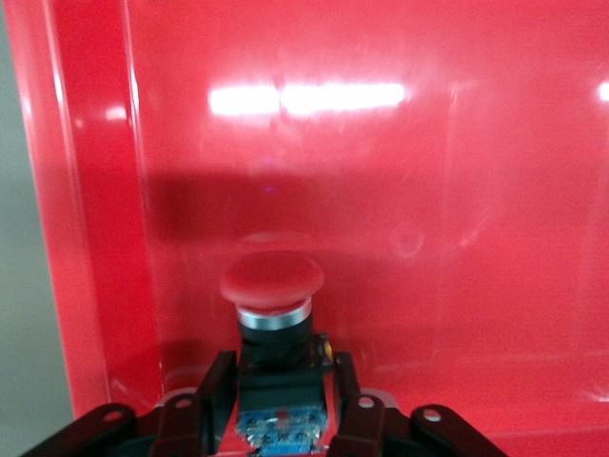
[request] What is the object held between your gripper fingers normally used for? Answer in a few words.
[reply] Stopping a machine in an emergency
[request] Between the spot at pixel x=504, y=398 and the spot at pixel x=144, y=74, which is at greater depth?
[reply] spot at pixel x=504, y=398
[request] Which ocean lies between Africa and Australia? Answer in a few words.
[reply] The Indian Ocean
[request] Depth reading at the spot at pixel x=104, y=50, in centimetres? Digits only.
[reply] 12.8
[request] What is the distance between the red button at x=273, y=310 and the spot at pixel x=92, y=38, measured point to point, in centimetres? Digits only.
[reply] 11.3
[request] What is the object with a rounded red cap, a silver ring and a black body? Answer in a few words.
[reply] An emergency stop button
[request] How far is it from the spot at pixel x=104, y=50 over to the spot at pixel x=268, y=345, in centimetres? Digits only.
[reply] 12.0
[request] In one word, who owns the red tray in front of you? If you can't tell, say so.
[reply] Unknown
